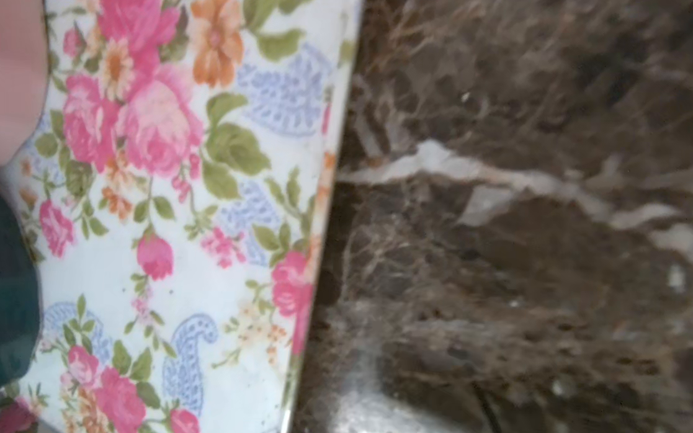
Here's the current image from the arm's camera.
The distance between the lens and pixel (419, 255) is 10.1 centimetres.
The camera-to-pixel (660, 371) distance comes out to 8.0 centimetres.
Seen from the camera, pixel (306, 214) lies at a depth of 11.4 centimetres.
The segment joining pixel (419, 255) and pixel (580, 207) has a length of 3.7 centimetres.
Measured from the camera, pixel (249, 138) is 12.1 centimetres away.
